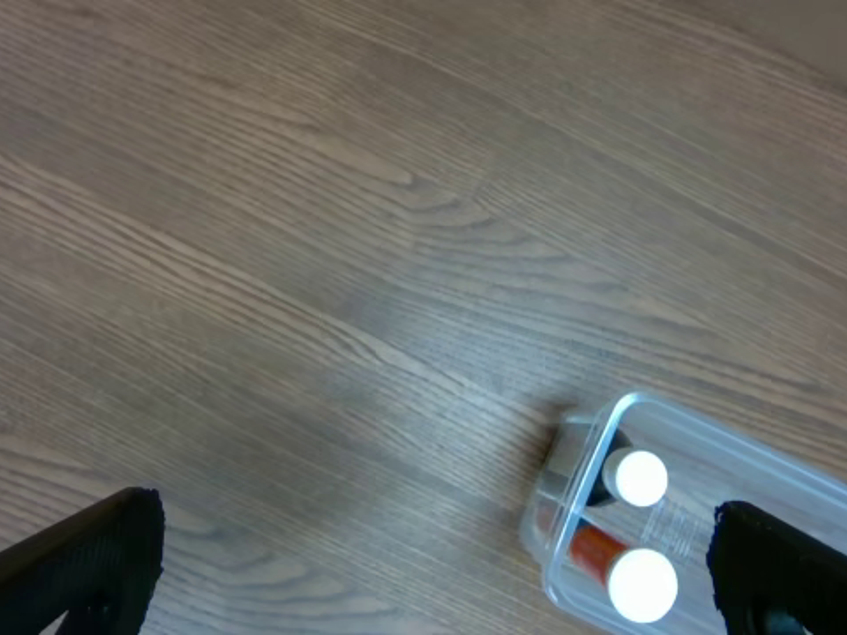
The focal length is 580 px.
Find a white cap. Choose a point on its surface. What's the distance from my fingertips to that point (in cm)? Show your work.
Where the fingertips would meet: pixel (429, 522), depth: about 9.5 cm
White cap: pixel (641, 574), depth: about 27.8 cm
Ahead = object depth - fingertip depth = 27.8 - 9.5 = 18.3 cm
Right of the fingertips: about 10.2 cm
Down from the fingertips: about 9.1 cm
Distance = sqrt(ahead^2 + right^2 + down^2) = sqrt(18.3^2 + 10.2^2 + 9.1^2) = 22.8 cm
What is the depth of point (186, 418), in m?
0.39
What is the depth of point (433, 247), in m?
0.43
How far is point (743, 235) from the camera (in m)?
0.47
